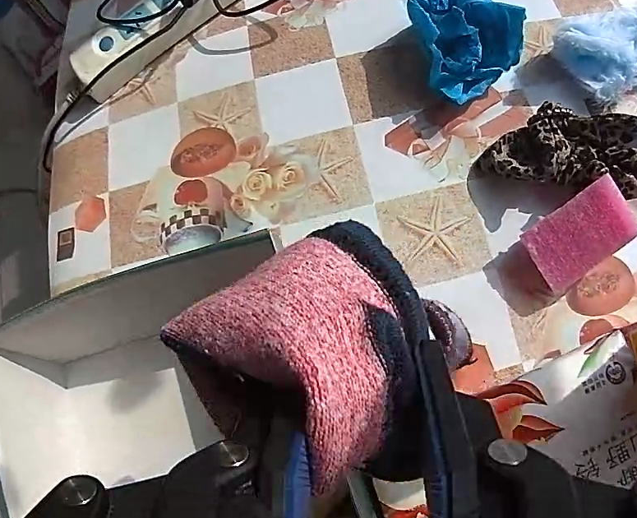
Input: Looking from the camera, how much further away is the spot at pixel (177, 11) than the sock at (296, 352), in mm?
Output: about 274 mm
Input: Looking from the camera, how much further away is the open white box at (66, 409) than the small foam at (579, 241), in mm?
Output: about 52 mm
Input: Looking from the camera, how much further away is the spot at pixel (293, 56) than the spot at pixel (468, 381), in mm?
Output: about 82 mm
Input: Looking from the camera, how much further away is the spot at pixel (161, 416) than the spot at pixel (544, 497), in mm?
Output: about 252 mm
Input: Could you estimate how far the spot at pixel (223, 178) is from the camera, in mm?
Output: about 363 mm
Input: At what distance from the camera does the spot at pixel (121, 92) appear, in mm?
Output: about 402 mm
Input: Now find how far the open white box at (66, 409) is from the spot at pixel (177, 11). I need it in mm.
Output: about 319 mm
